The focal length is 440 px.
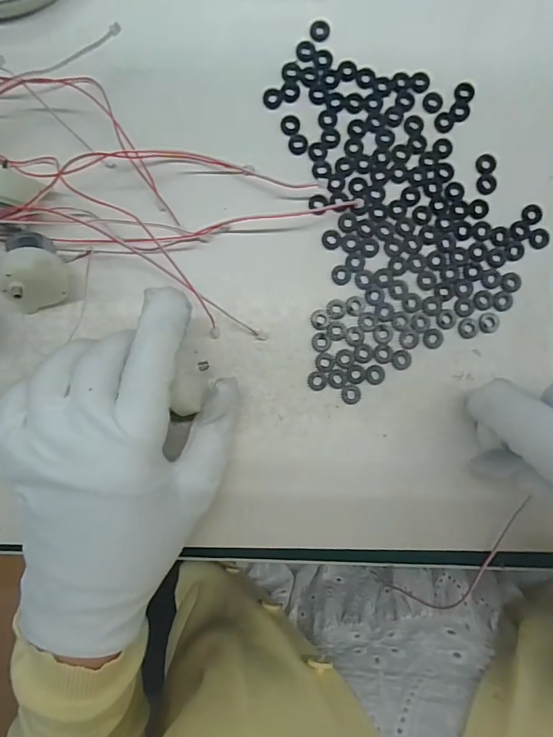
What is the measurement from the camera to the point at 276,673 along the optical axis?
0.709 ft

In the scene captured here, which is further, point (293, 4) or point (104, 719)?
point (293, 4)

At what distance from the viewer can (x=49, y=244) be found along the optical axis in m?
0.227

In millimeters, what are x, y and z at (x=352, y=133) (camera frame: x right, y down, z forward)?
(39, -124, 256)

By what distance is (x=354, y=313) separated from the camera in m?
0.247

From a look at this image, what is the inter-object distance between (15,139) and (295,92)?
15.2 centimetres

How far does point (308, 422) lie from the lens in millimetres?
240

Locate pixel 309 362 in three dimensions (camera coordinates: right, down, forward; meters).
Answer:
(0.016, -0.001, 0.243)

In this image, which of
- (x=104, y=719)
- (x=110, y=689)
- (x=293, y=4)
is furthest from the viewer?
(x=293, y=4)

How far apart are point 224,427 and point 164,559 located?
6.9 cm

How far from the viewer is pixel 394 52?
0.262 metres

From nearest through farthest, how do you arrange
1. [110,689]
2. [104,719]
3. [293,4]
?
[110,689] → [104,719] → [293,4]

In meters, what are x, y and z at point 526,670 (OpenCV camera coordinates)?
(0.126, 0.155, 0.224)

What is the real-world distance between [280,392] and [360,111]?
15.8cm

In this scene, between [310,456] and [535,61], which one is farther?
[535,61]

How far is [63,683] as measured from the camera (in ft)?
0.619

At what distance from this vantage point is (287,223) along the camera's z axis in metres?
0.251

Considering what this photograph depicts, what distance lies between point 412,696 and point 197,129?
309 mm

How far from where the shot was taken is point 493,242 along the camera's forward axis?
0.839 feet

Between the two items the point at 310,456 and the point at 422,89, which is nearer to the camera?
the point at 310,456

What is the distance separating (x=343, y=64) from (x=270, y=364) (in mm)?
167

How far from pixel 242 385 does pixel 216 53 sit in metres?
0.181

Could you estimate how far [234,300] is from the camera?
0.799 ft
